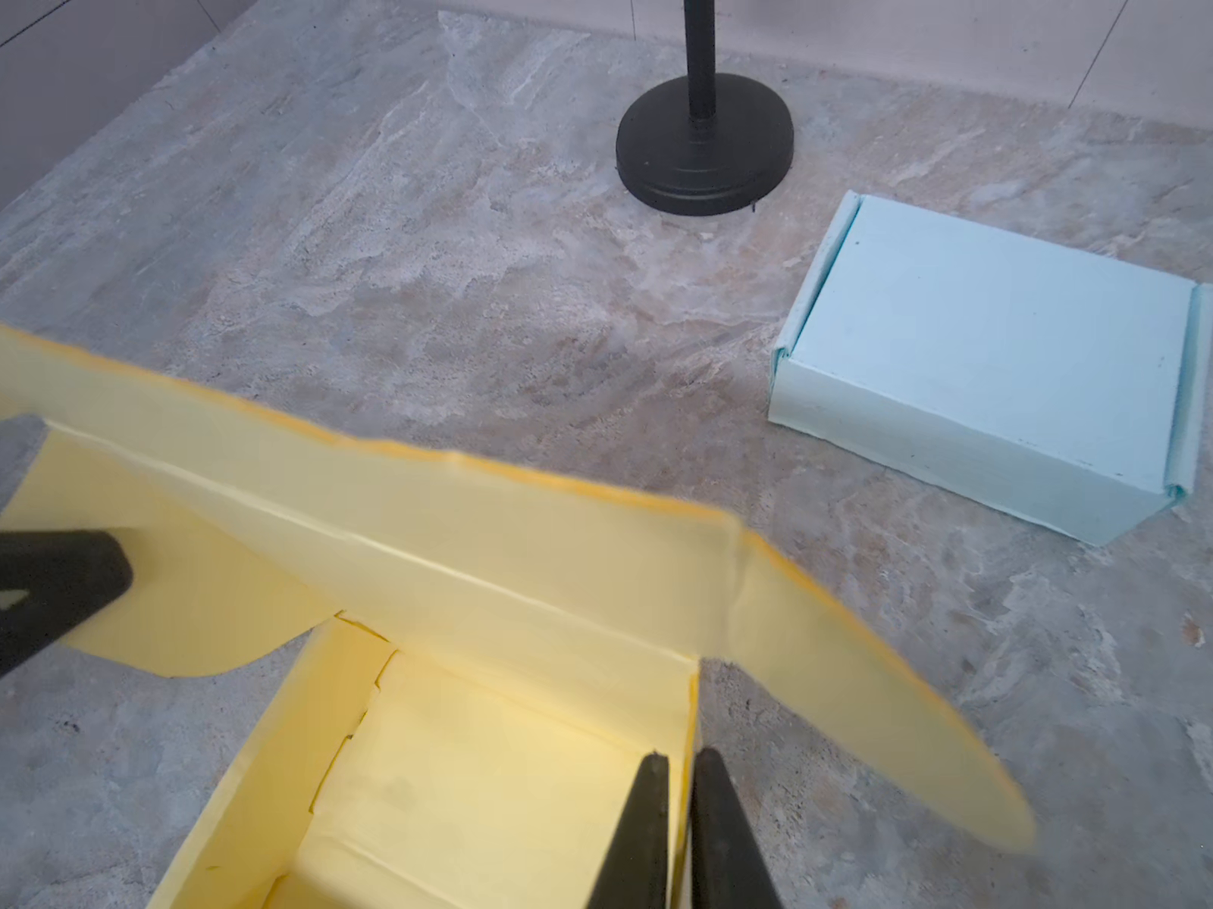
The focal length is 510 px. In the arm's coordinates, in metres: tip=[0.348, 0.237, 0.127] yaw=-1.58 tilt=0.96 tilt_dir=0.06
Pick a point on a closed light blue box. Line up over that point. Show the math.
Closed light blue box: at (993, 362)
Where the gripper would land: (696, 782)
Error right in the picture: about 0.129 m
Error up in the picture: about 0.140 m
Picture right, in the arm's axes = (cos(yaw), sin(yaw)) = (cos(-1.58), sin(-1.58)) = (-0.009, -1.000)
Picture up, in the arm's axes = (-sin(yaw), cos(yaw)) = (1.000, -0.009)
Move = error right * picture right + error up * picture up = 0.129 * (-0.009, -1.000) + 0.140 * (1.000, -0.009) = (0.139, -0.130) m
New position = tip + move = (0.348, 0.237) + (0.139, -0.130) = (0.487, 0.107) m
Distance to move = sqrt(0.139^2 + (-0.130)^2) = 0.190 m
Lined up already (within 0.02 m)? 0.190 >= 0.02, so no
